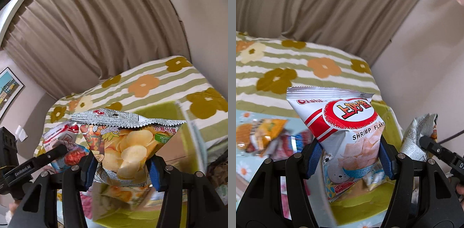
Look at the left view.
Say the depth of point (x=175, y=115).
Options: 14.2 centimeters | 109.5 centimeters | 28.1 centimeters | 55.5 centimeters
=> 28.1 centimeters
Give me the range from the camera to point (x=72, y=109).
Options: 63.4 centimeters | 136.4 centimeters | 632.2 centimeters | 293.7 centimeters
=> 136.4 centimeters
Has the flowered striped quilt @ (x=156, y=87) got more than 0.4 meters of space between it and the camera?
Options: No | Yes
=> Yes
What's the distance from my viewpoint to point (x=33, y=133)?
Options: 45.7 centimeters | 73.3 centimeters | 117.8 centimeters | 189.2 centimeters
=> 117.8 centimeters
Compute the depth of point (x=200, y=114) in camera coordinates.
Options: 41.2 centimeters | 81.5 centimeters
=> 41.2 centimeters
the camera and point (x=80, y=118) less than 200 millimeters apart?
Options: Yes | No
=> Yes
